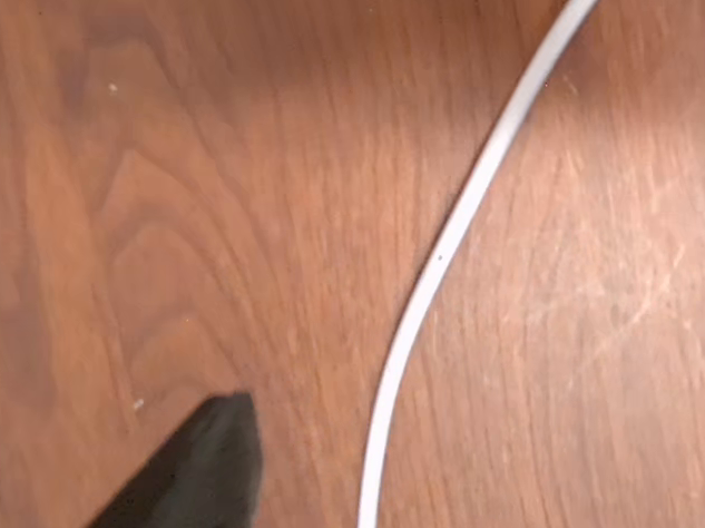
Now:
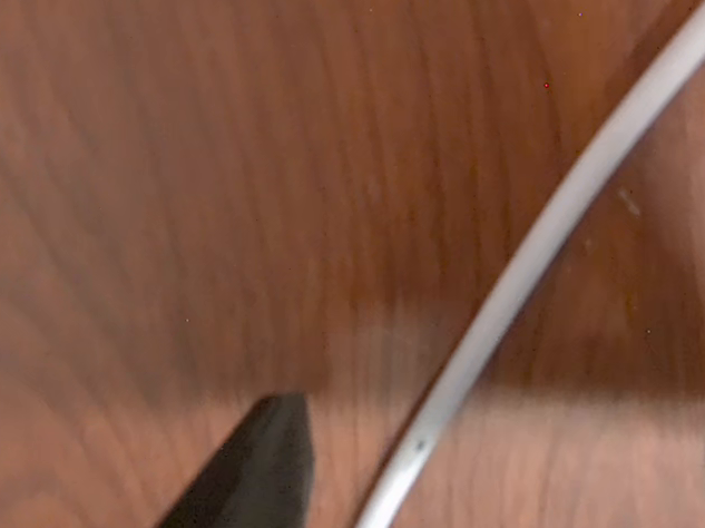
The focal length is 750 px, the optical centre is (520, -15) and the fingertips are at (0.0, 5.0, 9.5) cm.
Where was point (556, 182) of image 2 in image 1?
[522, 70]
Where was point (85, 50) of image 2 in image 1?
out of view
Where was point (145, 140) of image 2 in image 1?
[262, 55]
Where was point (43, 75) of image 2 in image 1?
[201, 16]
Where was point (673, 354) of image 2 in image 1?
[606, 190]
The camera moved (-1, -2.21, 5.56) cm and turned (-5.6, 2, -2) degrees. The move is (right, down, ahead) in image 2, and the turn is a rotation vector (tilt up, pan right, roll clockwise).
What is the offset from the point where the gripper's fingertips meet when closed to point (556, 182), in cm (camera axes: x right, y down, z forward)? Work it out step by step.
Same point in image 1: (522, 70)
Lens distortion: small
With the camera's turn undone = (522, 70) rotated by (5.6, -2, 2) degrees = (494, -4)
Parallax in y = -4 - 182 = -186 px
Pixels from centre = -4 - (-15) = 11 px
Depth = (focal length * move down - pixels from centre * move ahead) / parallax = (750 * (-2.21) - 11 * 5.56) / (-186) = (-1657.5 - 61.16) / (-186) = -1718.66 / (-186) = 9.2 cm
Right of the camera = (x - centre x) * depth / focal length = (556 - 520) * 9.2 / 750 = 0.4 cm
Down from the camera = (y - centre y) * depth / focal length = (182 - (-15)) * 9.2 / 750 = 2.4 cm
From the fingertips = (right, down, depth) - fingertips = (0.4, 2.4, 9.2) - (0.0, 5.0, 9.5) = (0.4, -2.6, -0.3) cm
Would the fingertips close on that exact spot? no
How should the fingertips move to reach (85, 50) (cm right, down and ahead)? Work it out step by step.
Same point in image 1: out of view, so can't triangulate
Depth ≈ 9.5 cm
Right of the camera = (x - centre x) * depth / focal length = (85 - 520) * 9.5 / 750 = -5.5 cm
Down from the camera = (y - centre y) * depth / focal length = (50 - (-15)) * 9.5 / 750 = 0.8 cm
From the fingertips = (right, down, depth) - fingertips = (-5.5, 0.8, 9.5) - (0.0, 5.0, 9.5) = (-5.5, -4.2, 0.0) cm
Would the fingertips close on that exact spot? no
